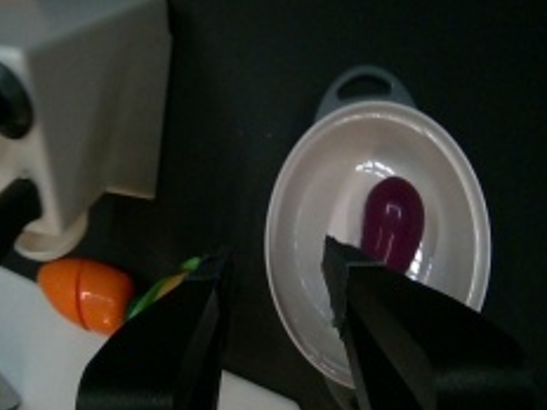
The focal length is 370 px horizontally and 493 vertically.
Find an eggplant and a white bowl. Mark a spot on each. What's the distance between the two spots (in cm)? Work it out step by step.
Eggplant: at (392, 220), depth ≈ 21.0 cm
White bowl: at (312, 201), depth ≈ 23.5 cm
Gap across the image ≈ 4.3 cm
Depth gap = 23.5 - 21.0 = 2.5 cm
Distance = √(gap across the image² + depth gap²) = √(4.3² + 2.5²) = 5.0 cm
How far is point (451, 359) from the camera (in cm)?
7.3
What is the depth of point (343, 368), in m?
0.203
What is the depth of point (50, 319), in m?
0.271
